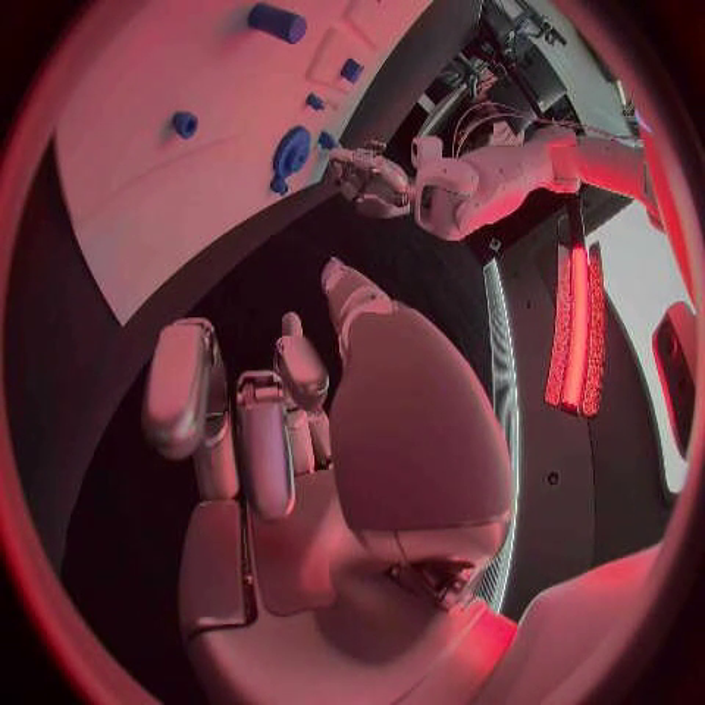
The spot at 273,212 farther than the spot at 259,207 by? about 6.0 centimeters
How far from the camera would you say the spot at 294,150 is? about 19.3 centimeters
I'd like to know how much farther the spot at 237,179 is than the spot at 187,194 from where the camera is. about 4.7 centimeters
Find the difference in distance from the camera, the spot at 194,288 versus the spot at 204,225. about 6.1 centimeters
